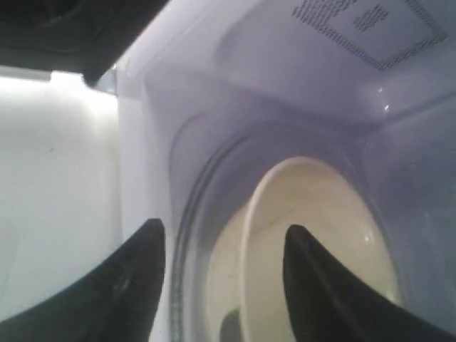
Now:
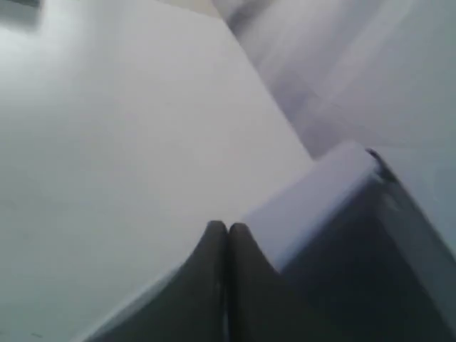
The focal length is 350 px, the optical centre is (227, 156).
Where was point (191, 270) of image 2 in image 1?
on the gripper
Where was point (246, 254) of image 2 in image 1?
on the gripper
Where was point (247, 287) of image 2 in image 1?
on the gripper
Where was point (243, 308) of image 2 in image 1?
on the gripper
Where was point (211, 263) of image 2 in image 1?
on the gripper
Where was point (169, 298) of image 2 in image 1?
on the gripper
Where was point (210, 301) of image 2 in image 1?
on the gripper
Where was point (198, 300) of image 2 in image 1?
on the gripper
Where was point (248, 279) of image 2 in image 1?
on the gripper
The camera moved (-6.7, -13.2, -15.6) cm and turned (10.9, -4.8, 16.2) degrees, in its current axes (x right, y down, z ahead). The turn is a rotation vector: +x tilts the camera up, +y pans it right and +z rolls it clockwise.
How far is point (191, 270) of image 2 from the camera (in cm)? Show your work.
Match in image 1: it moves with the camera, so can't triangulate
Depth by eye ≈ 8.6 cm
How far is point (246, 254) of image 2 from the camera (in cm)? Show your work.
Match in image 1: it moves with the camera, so can't triangulate
Depth by eye ≈ 9.3 cm
